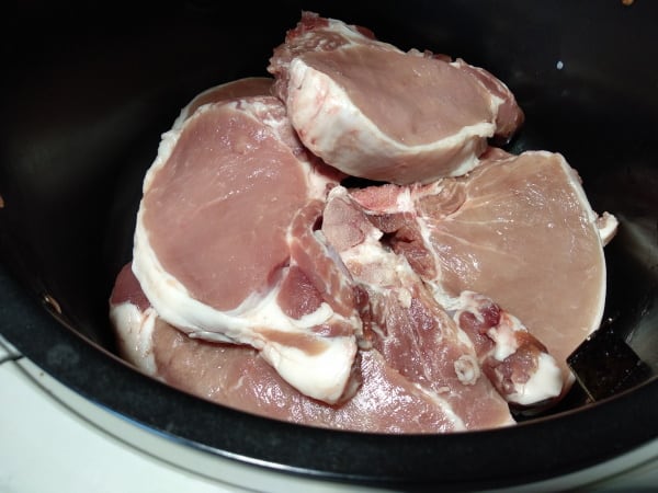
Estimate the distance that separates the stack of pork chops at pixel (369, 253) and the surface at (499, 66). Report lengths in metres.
~0.143 m

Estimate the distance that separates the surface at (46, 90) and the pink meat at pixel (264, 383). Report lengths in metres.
~0.158 m

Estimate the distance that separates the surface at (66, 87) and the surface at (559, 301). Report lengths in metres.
~0.238 m

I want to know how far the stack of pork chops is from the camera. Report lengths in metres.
~0.421 m

